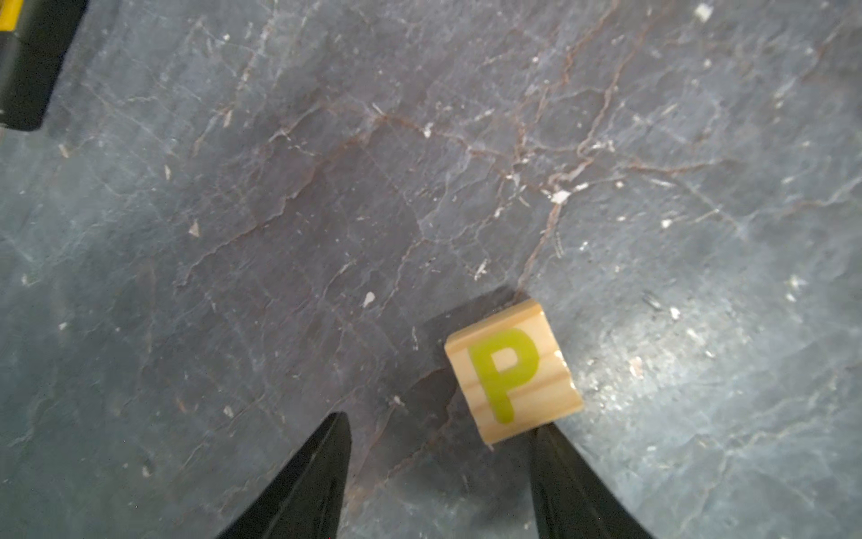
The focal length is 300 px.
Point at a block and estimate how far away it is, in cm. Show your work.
Position in the image: (513, 375)
Endpoints: (463, 393), (561, 352)
Apparent size = sqrt((561 - 463)**2 + (393 - 352)**2) = 106 px
True size ~ 3.0 cm
Depth = focal length * true size / apparent size = 300 * 3.0 / 106 = 8.5 cm
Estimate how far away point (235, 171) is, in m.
0.113
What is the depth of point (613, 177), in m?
0.093
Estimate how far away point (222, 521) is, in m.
0.116
